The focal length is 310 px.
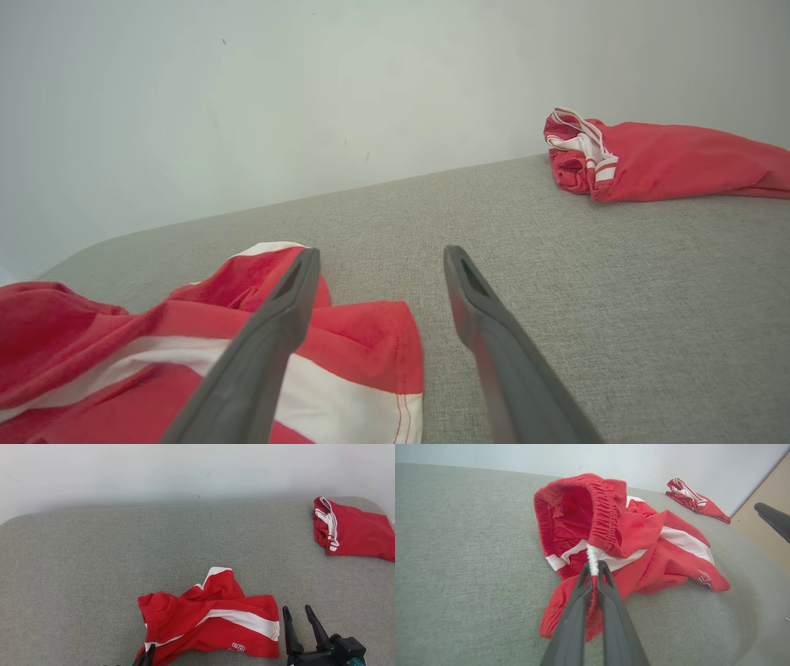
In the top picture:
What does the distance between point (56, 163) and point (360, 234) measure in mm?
780

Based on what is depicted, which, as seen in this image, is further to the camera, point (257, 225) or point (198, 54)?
point (198, 54)

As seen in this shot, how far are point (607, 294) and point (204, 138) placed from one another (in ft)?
2.26

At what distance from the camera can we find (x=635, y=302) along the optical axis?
184 mm

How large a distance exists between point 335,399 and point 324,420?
0.01 meters

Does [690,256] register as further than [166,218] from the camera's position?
No

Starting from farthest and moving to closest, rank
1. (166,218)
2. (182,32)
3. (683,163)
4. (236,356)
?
(166,218) → (182,32) → (683,163) → (236,356)

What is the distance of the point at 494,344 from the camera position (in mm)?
70

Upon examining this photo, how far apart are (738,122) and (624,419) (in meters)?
0.70

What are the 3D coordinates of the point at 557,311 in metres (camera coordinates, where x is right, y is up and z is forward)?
(0.100, -0.055, 0.189)

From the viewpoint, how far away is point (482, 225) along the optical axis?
28.6cm

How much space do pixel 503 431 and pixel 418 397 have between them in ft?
0.36

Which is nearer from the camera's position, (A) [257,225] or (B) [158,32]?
(A) [257,225]

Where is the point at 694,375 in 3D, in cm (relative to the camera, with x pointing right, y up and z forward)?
(14.7, -7.5, 14.2)

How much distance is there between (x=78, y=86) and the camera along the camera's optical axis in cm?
57.7

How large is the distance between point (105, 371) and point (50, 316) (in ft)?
0.19

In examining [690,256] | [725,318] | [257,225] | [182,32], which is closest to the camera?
[725,318]

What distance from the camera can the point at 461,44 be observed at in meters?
0.53

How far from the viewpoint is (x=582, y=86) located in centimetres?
54.0

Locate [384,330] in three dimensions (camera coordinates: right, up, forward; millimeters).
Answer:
(-6, -63, 177)

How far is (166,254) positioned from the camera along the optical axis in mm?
347

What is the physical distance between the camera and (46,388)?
0.15m

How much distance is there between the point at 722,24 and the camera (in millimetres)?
481
